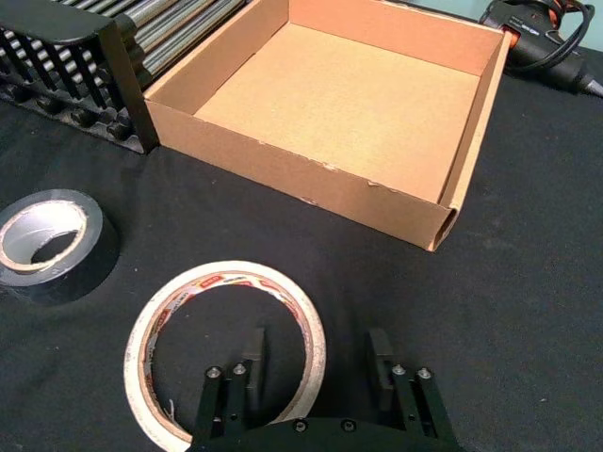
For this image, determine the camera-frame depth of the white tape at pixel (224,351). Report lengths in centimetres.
about 18.1 centimetres
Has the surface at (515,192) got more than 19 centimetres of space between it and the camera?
yes
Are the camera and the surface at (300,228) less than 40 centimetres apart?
yes
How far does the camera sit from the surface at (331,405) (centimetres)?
about 16.8 centimetres
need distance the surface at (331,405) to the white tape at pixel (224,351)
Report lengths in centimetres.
about 5.7 centimetres
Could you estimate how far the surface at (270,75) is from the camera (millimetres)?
about 309 millimetres
